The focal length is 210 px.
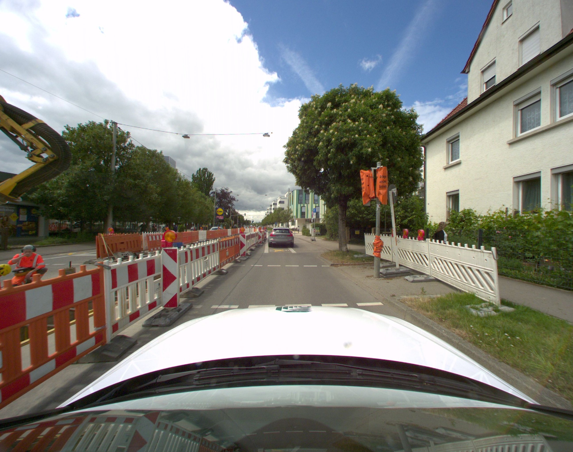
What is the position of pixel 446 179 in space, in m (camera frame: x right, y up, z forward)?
(9.18, 2.64, 12.65)

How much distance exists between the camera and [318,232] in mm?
31205

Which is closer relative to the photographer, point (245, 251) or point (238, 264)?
point (238, 264)

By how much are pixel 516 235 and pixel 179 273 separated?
1203cm

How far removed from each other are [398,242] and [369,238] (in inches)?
88.2

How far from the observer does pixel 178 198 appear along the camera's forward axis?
2975 cm

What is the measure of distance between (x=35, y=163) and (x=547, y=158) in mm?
15256

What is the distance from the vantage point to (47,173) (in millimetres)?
4862

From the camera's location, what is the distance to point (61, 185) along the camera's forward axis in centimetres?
1648

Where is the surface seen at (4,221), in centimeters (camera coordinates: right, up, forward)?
(-2049, 21, 1533)

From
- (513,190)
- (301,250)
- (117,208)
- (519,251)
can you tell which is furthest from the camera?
(117,208)

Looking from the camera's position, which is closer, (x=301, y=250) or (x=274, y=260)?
(x=274, y=260)

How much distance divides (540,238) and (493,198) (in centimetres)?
565

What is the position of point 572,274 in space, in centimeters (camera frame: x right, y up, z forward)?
(596, -105, 453)

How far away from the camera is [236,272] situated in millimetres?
6988

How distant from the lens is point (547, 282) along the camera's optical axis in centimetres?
502

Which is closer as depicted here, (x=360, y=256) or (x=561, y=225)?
(x=561, y=225)

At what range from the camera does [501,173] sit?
9.38 metres

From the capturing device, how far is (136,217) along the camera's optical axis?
2187cm

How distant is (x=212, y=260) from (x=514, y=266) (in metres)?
9.38

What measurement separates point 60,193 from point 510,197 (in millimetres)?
26617

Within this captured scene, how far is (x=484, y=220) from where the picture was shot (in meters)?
9.81

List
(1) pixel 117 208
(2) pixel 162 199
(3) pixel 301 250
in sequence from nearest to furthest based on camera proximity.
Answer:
(3) pixel 301 250 < (1) pixel 117 208 < (2) pixel 162 199
